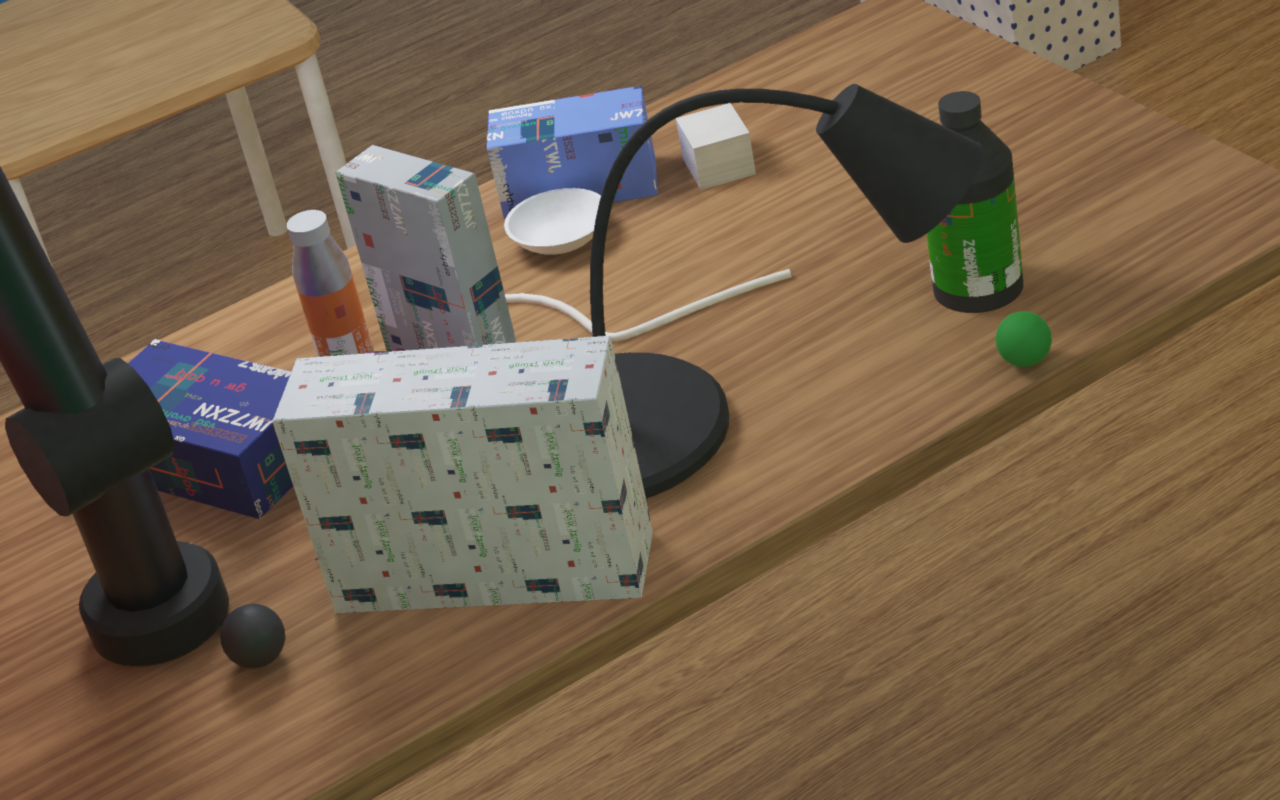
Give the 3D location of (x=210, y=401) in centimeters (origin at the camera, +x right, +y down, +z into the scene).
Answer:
(-31.4, 0.1, 173.7)

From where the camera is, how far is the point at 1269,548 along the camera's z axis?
249.8 centimetres

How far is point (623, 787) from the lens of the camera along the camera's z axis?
7.805 ft

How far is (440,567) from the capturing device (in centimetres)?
157.4

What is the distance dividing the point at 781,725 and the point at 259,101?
1688mm

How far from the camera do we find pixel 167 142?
364.7 cm

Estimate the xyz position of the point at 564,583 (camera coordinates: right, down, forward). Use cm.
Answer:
(-5.0, 12.1, 157.0)

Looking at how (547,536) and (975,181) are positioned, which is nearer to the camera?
(547,536)

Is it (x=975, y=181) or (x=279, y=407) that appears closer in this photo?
(x=279, y=407)

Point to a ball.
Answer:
[252, 636]

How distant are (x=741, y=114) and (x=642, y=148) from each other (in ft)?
0.482

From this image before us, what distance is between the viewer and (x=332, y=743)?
4.951 feet

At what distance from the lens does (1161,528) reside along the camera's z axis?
255.2cm

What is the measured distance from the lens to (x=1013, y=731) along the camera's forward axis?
2.350 m

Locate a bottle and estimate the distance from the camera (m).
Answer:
(978, 223), 1.718 m

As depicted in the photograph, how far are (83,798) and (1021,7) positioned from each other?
2.093m

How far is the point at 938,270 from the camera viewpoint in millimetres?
1761

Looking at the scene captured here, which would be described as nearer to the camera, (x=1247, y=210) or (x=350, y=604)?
(x=350, y=604)

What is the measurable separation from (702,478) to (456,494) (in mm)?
207
